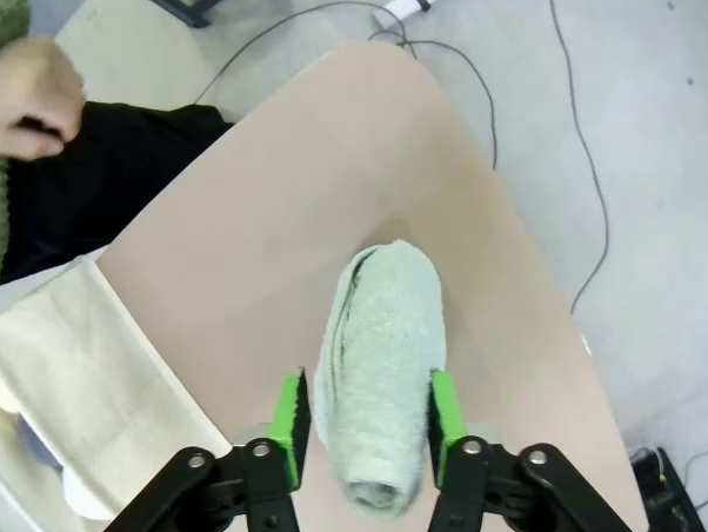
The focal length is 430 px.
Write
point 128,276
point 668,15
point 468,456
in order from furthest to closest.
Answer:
point 668,15, point 128,276, point 468,456

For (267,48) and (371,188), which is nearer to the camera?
(371,188)

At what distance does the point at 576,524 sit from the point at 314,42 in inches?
47.64

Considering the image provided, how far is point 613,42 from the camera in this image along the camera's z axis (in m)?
0.920

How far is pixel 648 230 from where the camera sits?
1049 millimetres

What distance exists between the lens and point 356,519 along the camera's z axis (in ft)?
1.236

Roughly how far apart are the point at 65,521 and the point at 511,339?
0.498 meters

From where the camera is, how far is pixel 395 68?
0.828ft

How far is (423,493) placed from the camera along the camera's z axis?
1.153 feet

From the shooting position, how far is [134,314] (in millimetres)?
346

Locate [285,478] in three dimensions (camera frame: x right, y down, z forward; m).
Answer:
(-0.016, 0.050, 0.092)

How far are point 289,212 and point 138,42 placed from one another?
1267 millimetres

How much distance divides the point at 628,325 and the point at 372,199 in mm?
1229

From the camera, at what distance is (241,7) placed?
1.061 meters

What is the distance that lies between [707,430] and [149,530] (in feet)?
6.262

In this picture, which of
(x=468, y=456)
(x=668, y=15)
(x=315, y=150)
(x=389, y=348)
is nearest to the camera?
(x=468, y=456)

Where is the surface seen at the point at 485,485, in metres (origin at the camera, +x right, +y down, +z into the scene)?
(0.031, 0.051, 0.088)

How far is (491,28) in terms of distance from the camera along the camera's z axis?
39.01 inches

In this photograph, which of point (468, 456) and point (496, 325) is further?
point (496, 325)

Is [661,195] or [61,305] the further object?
[661,195]

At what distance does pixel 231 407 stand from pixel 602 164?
1.127m

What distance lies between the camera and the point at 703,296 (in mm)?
1057

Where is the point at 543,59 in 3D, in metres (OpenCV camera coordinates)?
(0.510, -0.563, 0.985)
